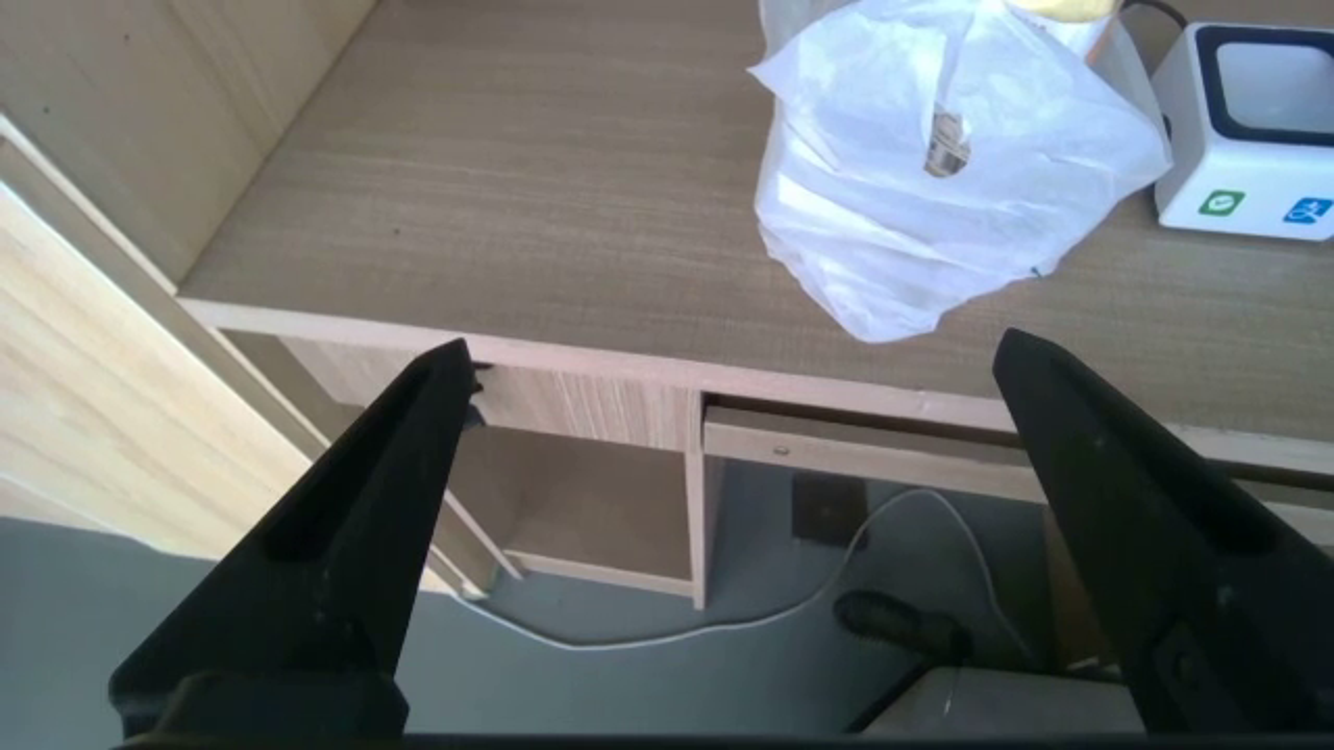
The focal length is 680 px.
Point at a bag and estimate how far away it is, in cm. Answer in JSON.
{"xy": [961, 148], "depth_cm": 28.6}
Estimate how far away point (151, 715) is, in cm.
6.7
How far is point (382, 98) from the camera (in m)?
0.500
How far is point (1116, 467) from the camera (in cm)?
9.3
